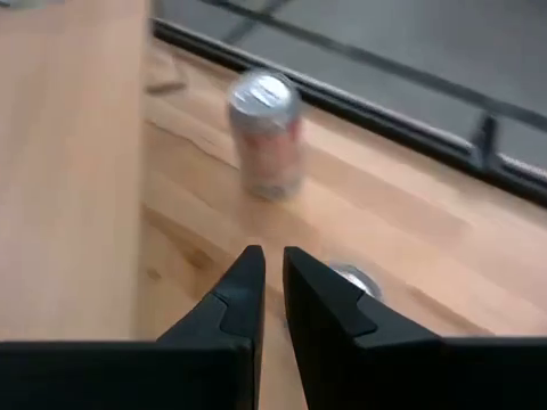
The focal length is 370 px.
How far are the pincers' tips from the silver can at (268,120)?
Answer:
roughly 8.0in
